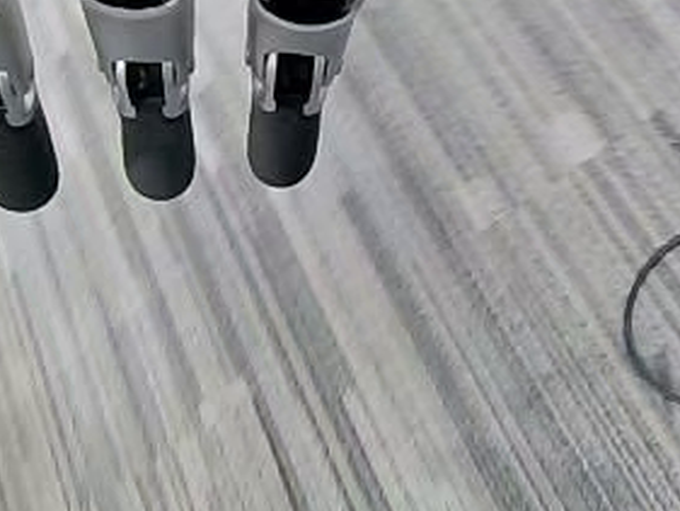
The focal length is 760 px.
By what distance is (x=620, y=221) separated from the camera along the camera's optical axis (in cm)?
62.4

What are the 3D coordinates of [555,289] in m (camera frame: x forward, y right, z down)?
(0.640, 0.181, 0.029)

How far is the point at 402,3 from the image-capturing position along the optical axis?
2.472ft

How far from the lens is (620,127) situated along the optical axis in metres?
0.64

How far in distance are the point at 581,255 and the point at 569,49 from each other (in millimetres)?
188

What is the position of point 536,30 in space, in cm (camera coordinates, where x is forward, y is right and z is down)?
(68.4, 18.0, -20.8)

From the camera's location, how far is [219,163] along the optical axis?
813mm

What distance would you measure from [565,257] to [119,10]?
56.4 cm

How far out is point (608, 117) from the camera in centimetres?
64.4

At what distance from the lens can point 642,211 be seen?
2.025 ft

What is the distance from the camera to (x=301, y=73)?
5.27 inches

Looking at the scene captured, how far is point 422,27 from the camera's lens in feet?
2.43

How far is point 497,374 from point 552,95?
0.25m

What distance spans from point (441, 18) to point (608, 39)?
0.17 metres

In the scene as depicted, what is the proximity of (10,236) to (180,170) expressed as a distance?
0.83m

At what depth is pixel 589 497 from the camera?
1.976 feet

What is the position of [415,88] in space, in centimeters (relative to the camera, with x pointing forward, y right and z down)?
(73.7, 7.3, -16.4)

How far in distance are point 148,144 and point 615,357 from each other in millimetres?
529
